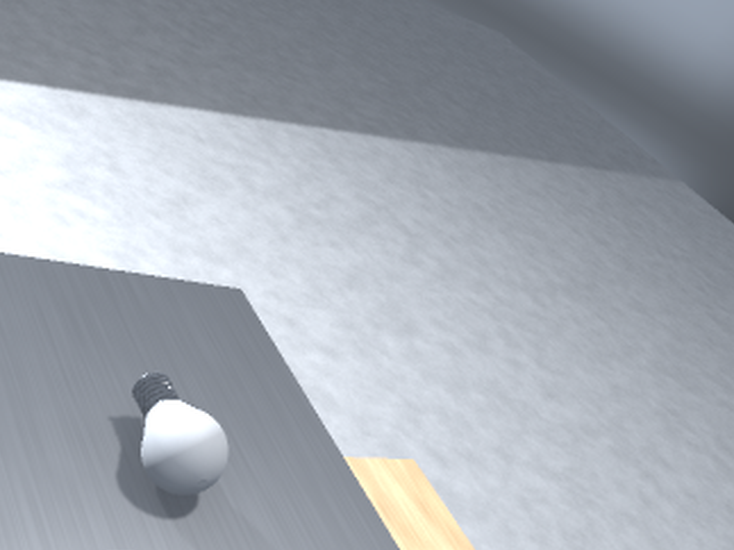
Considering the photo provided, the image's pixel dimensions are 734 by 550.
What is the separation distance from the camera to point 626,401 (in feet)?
8.62

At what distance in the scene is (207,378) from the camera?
46.7 centimetres

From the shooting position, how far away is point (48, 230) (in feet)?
6.14

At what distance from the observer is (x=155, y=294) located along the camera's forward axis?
0.50m

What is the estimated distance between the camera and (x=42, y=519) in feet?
1.12

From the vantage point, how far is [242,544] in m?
0.39

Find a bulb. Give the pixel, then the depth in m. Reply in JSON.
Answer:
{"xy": [178, 439], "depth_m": 0.371}

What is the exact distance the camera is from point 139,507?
373 mm
